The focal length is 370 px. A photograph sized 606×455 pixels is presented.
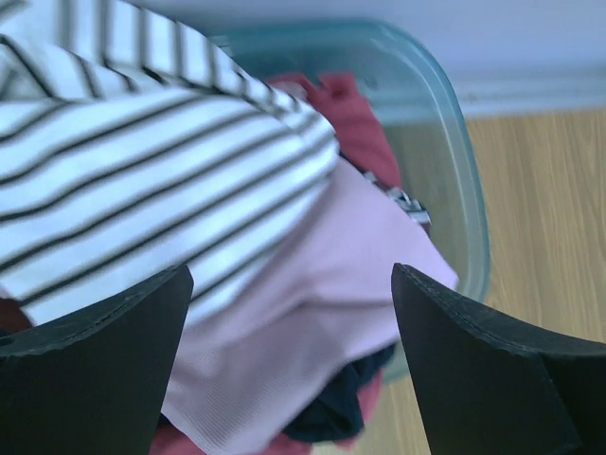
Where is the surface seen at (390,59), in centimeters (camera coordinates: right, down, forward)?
(6.3, -12.8, 27.3)

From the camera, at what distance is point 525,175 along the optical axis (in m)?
0.40

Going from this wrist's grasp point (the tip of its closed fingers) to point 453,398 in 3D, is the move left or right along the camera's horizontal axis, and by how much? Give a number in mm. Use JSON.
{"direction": "right", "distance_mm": 43}

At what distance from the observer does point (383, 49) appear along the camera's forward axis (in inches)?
10.53

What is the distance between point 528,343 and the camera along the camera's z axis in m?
0.07

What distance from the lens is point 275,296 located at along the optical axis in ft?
0.74

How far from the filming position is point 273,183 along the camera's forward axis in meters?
0.23

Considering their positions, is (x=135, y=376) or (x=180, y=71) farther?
(x=180, y=71)

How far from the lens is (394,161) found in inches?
12.13

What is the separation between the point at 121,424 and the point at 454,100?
28.6cm

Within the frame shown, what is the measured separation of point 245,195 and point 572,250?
0.40m

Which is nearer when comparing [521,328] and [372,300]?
[521,328]

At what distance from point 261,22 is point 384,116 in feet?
0.39

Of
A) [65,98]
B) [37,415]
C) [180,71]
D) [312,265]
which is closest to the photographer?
[37,415]

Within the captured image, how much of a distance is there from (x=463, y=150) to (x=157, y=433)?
283 mm

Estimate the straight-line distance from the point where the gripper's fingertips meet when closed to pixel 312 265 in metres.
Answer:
0.09

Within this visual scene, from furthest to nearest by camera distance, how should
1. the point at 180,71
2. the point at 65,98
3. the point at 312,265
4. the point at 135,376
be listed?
1. the point at 312,265
2. the point at 180,71
3. the point at 65,98
4. the point at 135,376

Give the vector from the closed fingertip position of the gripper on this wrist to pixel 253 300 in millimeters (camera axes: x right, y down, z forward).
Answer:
(-25, 24, 69)

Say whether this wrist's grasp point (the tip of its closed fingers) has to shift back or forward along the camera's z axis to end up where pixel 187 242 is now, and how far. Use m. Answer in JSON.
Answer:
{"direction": "forward", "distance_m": 0.051}

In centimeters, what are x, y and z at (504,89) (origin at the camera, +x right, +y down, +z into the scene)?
(22.0, -15.9, 40.7)

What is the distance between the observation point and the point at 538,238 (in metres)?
0.40

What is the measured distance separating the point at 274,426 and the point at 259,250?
9.6 cm

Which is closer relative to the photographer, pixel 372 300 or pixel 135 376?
pixel 135 376

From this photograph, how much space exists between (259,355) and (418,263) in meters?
0.13

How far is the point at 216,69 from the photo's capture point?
0.721 ft

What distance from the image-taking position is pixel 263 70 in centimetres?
26.4

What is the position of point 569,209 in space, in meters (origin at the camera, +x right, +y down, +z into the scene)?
(0.300, -0.027, 0.417)
